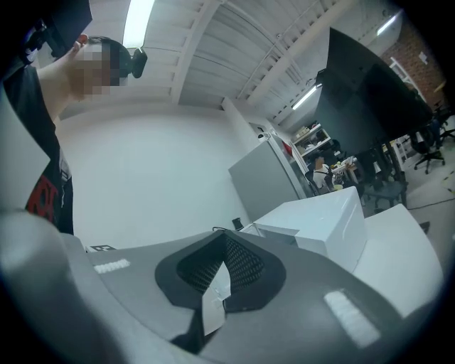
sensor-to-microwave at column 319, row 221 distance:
0.24m
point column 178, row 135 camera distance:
1.18m
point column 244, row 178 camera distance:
1.01m
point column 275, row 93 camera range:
2.20m
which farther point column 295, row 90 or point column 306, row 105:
point column 306, row 105
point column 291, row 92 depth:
2.27m
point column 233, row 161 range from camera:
1.40m
